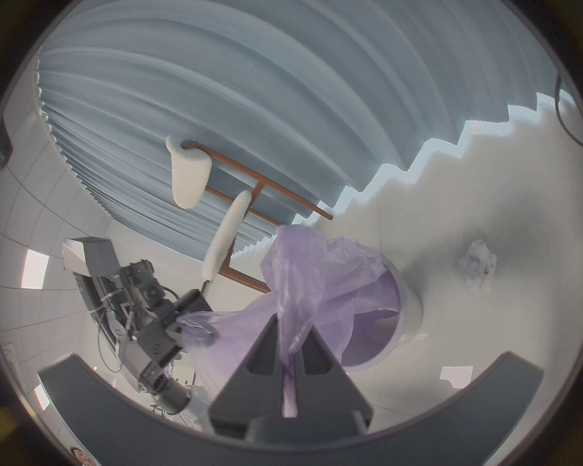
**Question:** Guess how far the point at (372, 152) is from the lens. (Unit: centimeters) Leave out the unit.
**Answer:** 53.5

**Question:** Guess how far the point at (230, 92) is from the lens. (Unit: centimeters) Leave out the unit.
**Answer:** 36.0

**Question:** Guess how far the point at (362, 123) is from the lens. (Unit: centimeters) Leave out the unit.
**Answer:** 41.0

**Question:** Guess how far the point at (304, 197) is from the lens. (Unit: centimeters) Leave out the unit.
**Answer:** 74.3

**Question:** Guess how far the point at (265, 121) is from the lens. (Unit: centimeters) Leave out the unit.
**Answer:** 50.3

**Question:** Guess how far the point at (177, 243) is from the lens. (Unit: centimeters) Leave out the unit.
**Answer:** 243.6

